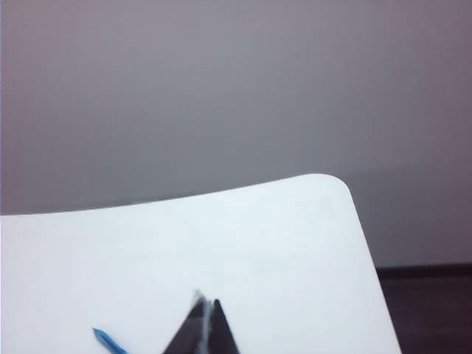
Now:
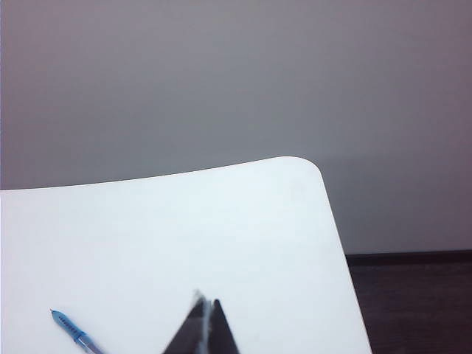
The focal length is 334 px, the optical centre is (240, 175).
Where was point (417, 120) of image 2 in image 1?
[445, 130]
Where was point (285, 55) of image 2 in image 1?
[307, 72]
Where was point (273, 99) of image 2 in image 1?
[298, 114]
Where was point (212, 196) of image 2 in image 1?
[242, 214]
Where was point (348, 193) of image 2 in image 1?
[377, 205]
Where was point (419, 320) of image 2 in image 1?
[456, 335]
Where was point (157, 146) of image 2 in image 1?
[185, 164]
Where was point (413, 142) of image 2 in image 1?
[443, 152]
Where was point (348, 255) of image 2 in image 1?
[379, 268]
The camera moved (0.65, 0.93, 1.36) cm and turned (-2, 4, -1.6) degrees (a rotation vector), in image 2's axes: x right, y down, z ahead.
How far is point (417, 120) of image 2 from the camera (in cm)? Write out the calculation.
Same point in image 1: (445, 130)
Lens distortion: small
Corrected for the turn = (445, 130) rotated by (2, -4, 1.6) degrees = (416, 125)
Disparity in y = 125 - 120 = 5 px, too small to triangulate
Estimated depth ≈ 77.0 cm
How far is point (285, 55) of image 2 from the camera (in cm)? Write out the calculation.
Same point in image 1: (307, 72)
Lens distortion: small
Corrected for the turn = (307, 72) rotated by (2, -4, 1.6) degrees = (287, 62)
Disparity in y = 62 - 55 = 7 px, too small to triangulate
Estimated depth ≈ 69.8 cm
